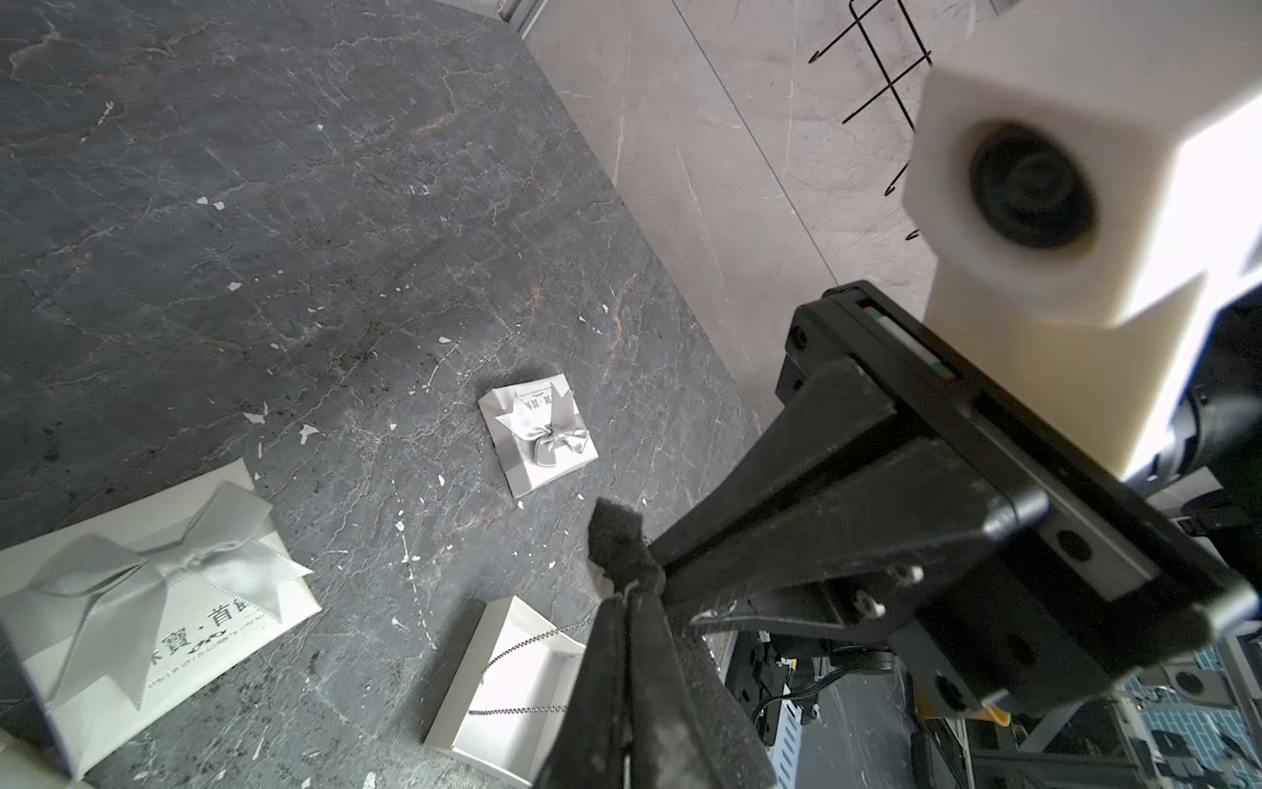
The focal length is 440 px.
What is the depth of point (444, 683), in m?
0.252
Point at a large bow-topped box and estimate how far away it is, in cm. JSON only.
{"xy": [142, 598], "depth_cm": 16.2}
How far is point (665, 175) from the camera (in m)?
0.670
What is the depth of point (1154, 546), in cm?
7.7
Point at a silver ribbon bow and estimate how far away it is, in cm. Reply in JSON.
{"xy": [554, 434], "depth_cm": 33.9}
